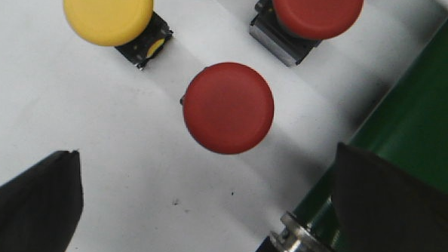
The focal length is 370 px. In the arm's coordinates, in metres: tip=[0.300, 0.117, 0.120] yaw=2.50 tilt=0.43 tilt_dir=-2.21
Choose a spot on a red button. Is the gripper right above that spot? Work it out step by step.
Red button: pixel (227, 100)
Going straight down, the gripper lands at: (201, 156)
Gap right in the image ≈ 0.008 m
Gap up in the image ≈ 0.031 m
Image right, in the arm's axes = (cos(yaw), sin(yaw)) = (cos(2.50), sin(2.50)) = (-0.801, 0.598)
Image up, in the arm's axes = (-sin(yaw), cos(yaw)) = (-0.598, -0.801)
Move = gap right × image right + gap up × image up = 0.008 × (-0.801, 0.598) + 0.031 × (-0.598, -0.801) = (-0.025, -0.020) m
Target = tip + move = (0.300, 0.117) + (-0.025, -0.020) = (0.275, 0.097) m
Distance to move = √((-0.025)² + (-0.020)²) = 0.032 m
Lined up (within 0.02 m)? 0.032 ≥ 0.02, so no
